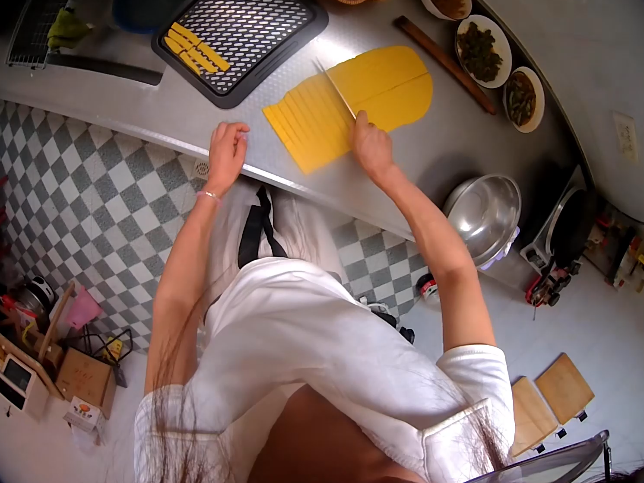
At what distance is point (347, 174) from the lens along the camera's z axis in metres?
0.520

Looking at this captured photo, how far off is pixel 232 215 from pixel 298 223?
5.71 inches

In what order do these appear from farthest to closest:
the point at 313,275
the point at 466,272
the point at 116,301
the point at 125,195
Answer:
1. the point at 116,301
2. the point at 125,195
3. the point at 313,275
4. the point at 466,272

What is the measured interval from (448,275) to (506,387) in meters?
0.184

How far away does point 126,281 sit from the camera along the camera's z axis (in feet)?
4.783

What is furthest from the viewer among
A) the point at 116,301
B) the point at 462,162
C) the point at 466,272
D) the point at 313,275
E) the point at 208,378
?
the point at 116,301

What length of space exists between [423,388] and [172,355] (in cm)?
28.0

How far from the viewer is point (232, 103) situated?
413 mm

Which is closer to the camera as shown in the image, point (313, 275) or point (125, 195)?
point (313, 275)

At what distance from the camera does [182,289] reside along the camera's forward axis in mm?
317

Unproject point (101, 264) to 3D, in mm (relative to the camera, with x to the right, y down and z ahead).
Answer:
(-1494, 162, 1336)

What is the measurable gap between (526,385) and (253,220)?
4.687ft

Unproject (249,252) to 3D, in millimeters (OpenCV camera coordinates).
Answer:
(-116, 18, 416)

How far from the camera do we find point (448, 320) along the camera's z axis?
294 millimetres

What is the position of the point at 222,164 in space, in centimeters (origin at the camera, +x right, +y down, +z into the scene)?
(-16.7, -12.9, 41.2)

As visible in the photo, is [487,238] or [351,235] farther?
[351,235]

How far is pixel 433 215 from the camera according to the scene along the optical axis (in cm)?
36.6

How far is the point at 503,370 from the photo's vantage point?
0.673 ft

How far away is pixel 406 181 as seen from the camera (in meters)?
0.395

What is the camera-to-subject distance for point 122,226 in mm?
1235

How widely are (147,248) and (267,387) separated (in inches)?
58.53

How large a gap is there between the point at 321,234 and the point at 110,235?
1.498 m
